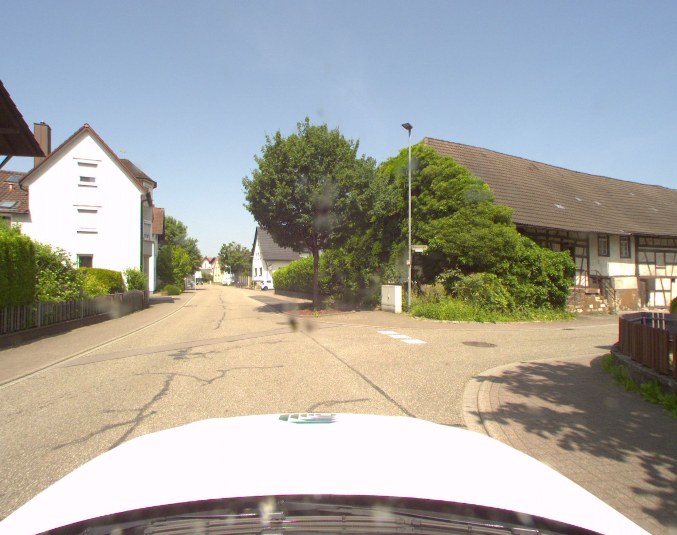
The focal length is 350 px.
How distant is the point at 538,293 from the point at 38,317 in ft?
57.6

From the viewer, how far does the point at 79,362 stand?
20.8 feet

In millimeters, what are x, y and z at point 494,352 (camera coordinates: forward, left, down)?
(7902, -3281, 1809)

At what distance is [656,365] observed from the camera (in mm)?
4619

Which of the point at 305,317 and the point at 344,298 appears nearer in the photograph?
the point at 305,317

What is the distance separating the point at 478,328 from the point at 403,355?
524 centimetres

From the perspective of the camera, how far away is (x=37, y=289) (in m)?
8.45

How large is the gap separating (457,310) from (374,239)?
8.85m

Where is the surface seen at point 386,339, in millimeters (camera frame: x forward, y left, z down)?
(9213, -1182, 1833)

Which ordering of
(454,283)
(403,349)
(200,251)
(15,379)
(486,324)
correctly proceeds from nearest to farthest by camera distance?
(15,379)
(403,349)
(486,324)
(454,283)
(200,251)

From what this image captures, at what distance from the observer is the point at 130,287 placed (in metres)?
18.0

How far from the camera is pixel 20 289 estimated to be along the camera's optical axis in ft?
25.6

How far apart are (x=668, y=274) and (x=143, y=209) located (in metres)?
32.8

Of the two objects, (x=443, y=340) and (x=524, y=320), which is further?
(x=524, y=320)

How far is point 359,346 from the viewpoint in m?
8.16

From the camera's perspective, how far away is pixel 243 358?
668cm

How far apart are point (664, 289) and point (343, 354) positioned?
25.0 meters

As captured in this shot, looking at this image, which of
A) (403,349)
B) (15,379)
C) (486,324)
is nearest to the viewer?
(15,379)

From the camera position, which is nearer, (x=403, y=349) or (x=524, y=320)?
(x=403, y=349)

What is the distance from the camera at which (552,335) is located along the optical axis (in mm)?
10876

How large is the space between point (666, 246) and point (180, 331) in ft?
91.8

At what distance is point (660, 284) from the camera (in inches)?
904

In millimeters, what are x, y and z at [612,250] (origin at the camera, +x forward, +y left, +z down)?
(20932, -14720, -865)
